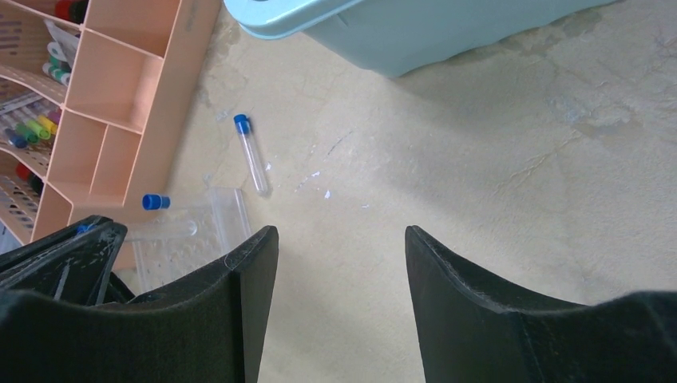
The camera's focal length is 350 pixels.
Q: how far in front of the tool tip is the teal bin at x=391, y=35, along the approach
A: approx. 11.2 centimetres
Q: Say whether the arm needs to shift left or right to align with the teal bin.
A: right
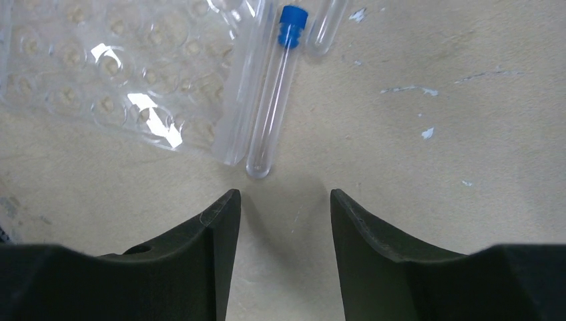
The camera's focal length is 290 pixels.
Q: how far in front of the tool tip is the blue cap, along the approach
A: approx. 5.9 centimetres
